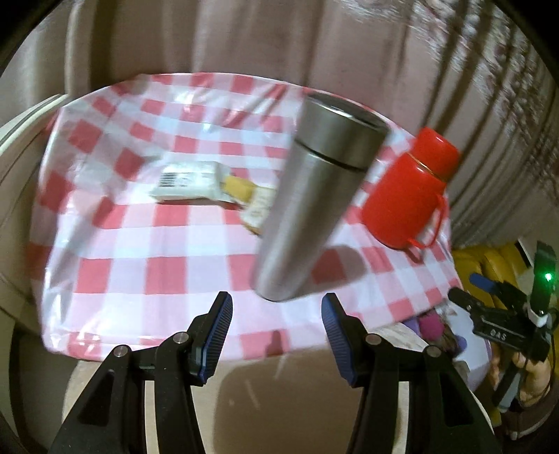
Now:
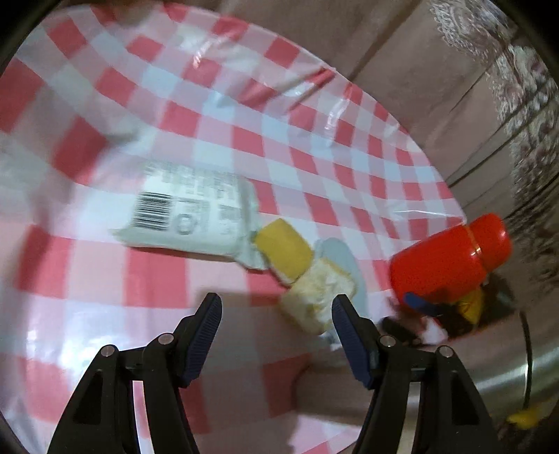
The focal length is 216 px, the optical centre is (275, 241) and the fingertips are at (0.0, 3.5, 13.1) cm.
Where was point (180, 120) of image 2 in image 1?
[186, 145]
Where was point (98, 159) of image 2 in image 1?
[140, 169]
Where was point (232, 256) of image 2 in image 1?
[211, 197]
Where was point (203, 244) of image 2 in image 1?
[194, 191]
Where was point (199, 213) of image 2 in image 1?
[191, 177]
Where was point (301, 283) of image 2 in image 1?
[250, 203]
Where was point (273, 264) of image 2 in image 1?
[234, 198]
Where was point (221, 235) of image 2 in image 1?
[203, 184]
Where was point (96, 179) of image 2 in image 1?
[139, 178]
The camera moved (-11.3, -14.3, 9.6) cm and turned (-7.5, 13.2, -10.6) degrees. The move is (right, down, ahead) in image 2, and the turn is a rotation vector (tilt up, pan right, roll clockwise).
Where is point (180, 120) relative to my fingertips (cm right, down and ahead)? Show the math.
Match in image 1: (186, 145)
Lens distortion: too large to triangulate
Depth by eye ~ 24.4 cm
Right of the camera ~ -13.2 cm
Down from the camera ~ -16.8 cm
Offset = (right, down, depth) - fingertips = (-13.2, -16.8, 24.4) - (0.0, 3.5, 13.1) = (-13.2, -20.3, 11.3) cm
Would the fingertips close on that exact spot? no
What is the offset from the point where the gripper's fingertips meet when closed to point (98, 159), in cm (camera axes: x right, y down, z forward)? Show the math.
Match in image 1: (140, 169)
Lens distortion: too large to triangulate
Depth by eye ~ 15.3 cm
Right of the camera ~ -18.2 cm
Down from the camera ~ -8.4 cm
Offset = (right, down, depth) - fingertips = (-18.2, -8.4, 15.3) - (0.0, 3.5, 13.1) = (-18.2, -11.9, 2.2) cm
Would the fingertips close on that exact spot? no
